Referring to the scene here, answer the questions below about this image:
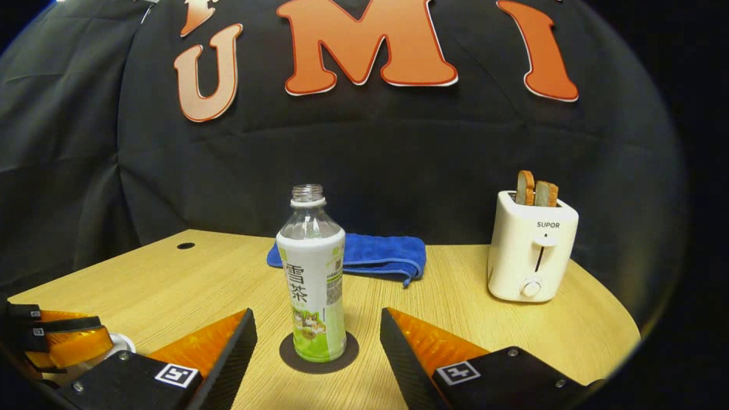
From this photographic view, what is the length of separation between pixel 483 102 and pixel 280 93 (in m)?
0.418

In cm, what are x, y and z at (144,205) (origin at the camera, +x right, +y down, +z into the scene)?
(-78.8, -0.1, 64.8)

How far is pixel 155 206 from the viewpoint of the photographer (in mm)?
649

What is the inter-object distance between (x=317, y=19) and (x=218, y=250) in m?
0.651

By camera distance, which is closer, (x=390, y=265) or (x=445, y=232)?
(x=390, y=265)

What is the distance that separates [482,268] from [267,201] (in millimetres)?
502

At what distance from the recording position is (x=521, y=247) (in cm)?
29.2

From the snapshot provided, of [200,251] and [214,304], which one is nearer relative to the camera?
[214,304]

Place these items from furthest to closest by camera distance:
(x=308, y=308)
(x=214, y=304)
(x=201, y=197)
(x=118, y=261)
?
(x=201, y=197), (x=118, y=261), (x=214, y=304), (x=308, y=308)

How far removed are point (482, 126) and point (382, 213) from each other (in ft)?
0.939

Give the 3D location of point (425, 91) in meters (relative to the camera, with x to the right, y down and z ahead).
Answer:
(0.125, -0.239, 0.422)

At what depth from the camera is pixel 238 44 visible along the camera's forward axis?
17.68 inches

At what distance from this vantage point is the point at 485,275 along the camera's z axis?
1.338 ft

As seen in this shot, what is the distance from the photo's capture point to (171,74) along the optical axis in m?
0.500

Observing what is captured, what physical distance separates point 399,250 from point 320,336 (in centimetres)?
26.1

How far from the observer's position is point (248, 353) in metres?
0.104

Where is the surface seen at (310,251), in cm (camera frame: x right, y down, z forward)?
(-3.8, 3.9, 17.6)

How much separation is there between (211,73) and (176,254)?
552 millimetres

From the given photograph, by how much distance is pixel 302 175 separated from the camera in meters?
0.529

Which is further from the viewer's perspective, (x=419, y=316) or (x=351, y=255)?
(x=351, y=255)

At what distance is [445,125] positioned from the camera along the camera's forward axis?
0.437 meters

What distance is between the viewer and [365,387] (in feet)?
0.608

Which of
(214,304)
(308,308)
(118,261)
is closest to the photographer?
(308,308)
